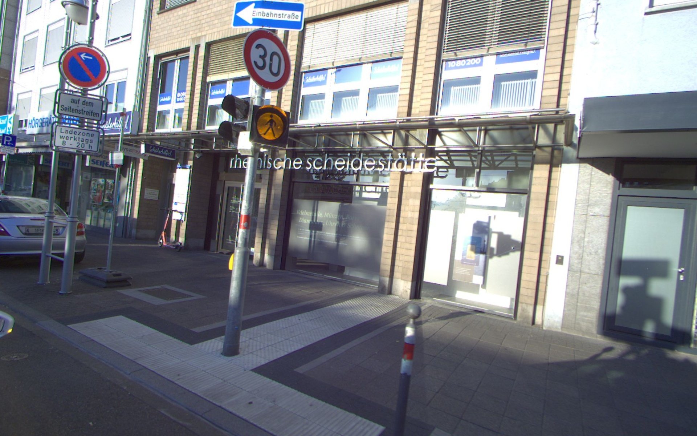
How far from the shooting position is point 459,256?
727 centimetres

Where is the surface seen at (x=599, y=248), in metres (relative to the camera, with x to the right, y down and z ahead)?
(3.98, 0.32, 5.70)

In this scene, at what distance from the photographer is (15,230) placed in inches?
252

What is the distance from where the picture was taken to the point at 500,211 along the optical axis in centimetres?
794

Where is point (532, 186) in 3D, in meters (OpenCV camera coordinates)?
(3.22, -0.69, 6.34)

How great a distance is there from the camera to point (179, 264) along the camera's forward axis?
890 cm

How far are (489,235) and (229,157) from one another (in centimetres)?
838

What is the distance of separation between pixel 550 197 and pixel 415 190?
2.43 metres

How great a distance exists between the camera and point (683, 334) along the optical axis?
16.9 feet

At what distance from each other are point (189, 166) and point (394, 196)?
23.0ft

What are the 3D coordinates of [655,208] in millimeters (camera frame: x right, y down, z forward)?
(4626, -284, 5432)

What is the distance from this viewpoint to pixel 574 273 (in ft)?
19.2

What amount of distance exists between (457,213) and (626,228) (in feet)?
11.1

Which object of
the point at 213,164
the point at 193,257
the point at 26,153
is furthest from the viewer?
the point at 26,153

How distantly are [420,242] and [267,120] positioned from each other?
4.64m

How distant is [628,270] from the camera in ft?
18.2

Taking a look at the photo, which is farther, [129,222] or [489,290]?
[129,222]

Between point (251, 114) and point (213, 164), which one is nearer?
point (251, 114)

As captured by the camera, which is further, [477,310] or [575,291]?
[477,310]

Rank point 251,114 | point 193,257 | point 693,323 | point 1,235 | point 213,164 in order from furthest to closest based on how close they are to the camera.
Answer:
point 213,164, point 193,257, point 1,235, point 693,323, point 251,114

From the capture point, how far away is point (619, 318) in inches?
219

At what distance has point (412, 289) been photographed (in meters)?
7.35

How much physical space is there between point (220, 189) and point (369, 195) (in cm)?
548
